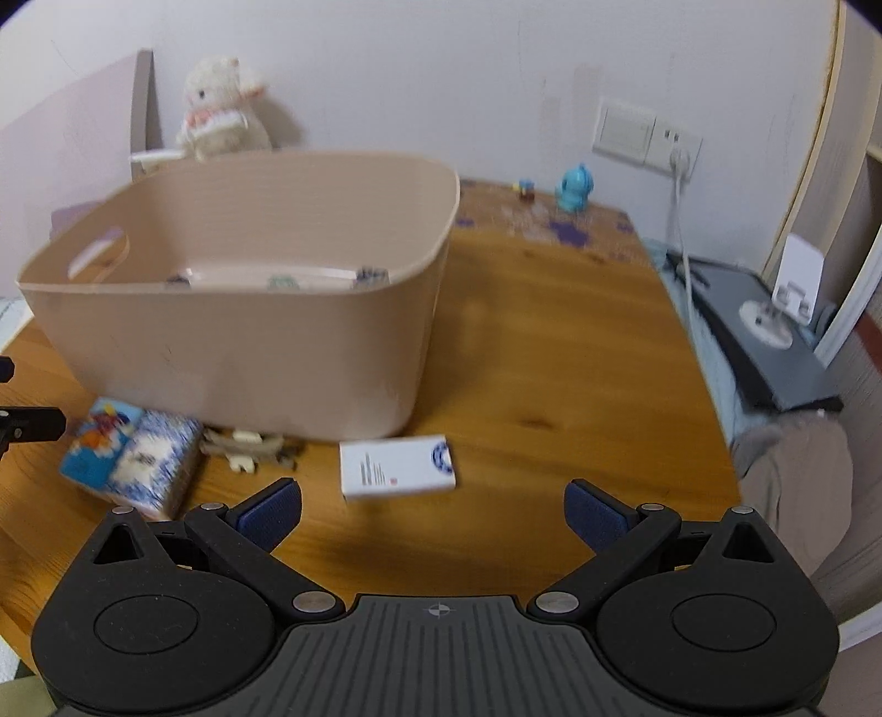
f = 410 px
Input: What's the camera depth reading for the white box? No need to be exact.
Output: Along the camera's viewing axis, the white box is 21 cm out.
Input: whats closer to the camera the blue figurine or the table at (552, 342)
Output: Of the blue figurine and the table, the shallower in depth is the table.
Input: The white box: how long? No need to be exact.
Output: The span of the white box along its longest direction is 6 cm.
